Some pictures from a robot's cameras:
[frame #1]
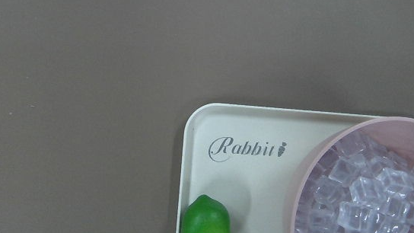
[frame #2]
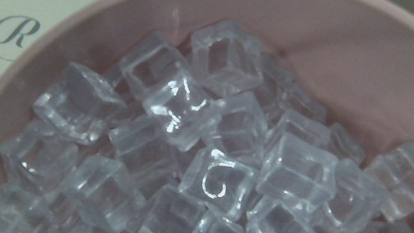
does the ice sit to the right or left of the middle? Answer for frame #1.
right
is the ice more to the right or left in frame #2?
left
